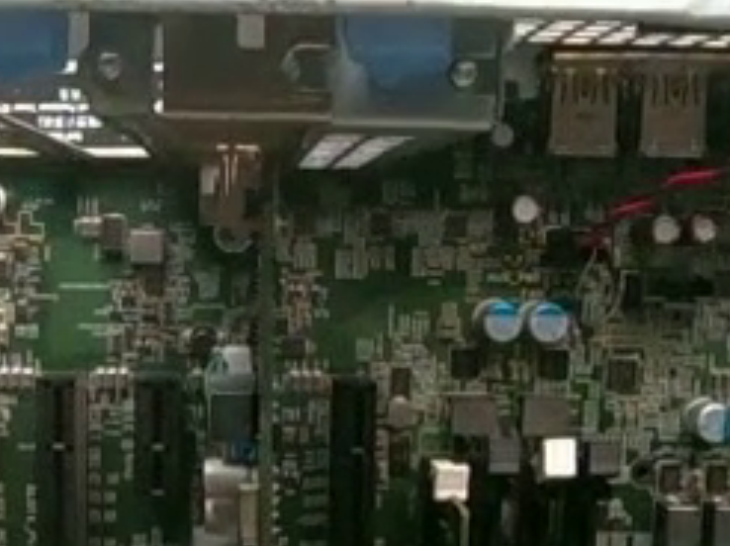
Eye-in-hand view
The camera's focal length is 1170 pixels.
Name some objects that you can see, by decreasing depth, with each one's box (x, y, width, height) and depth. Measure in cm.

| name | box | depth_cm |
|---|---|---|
| black memory slot | [134, 377, 59, 169] | 24.4 |
| blue capacitor | [525, 303, 48, 44] | 24.0 |

